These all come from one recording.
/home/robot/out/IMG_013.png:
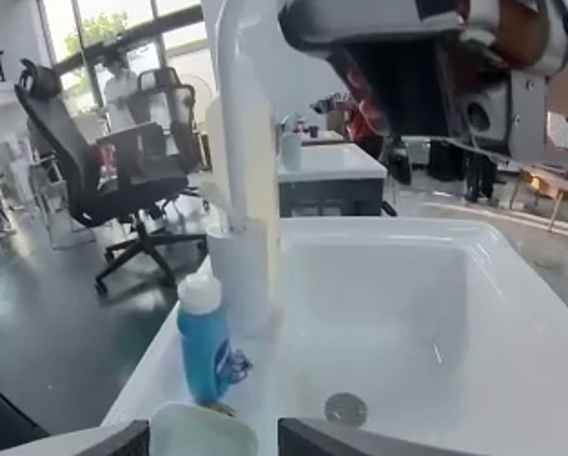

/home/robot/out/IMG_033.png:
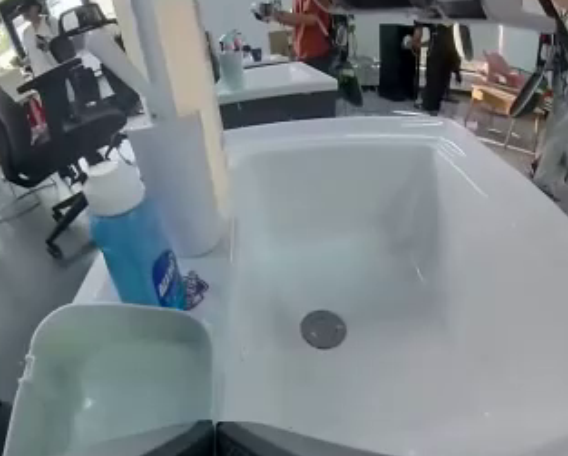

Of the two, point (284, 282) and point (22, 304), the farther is point (22, 304).
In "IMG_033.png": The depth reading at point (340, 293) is 0.387 meters.
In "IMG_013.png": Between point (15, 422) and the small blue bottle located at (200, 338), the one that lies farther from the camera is point (15, 422).
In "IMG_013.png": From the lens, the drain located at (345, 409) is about 0.332 meters away.
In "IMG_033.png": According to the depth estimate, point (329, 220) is 0.440 meters from the camera.
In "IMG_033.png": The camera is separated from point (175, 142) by 0.173 meters.
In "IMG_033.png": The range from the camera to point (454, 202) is 0.366 meters.
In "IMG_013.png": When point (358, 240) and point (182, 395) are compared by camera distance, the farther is point (358, 240).
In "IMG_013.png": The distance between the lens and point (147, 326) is 0.953 meters.
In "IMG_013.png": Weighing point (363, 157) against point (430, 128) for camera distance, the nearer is point (430, 128).
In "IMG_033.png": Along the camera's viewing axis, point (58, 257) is 1.009 meters out.
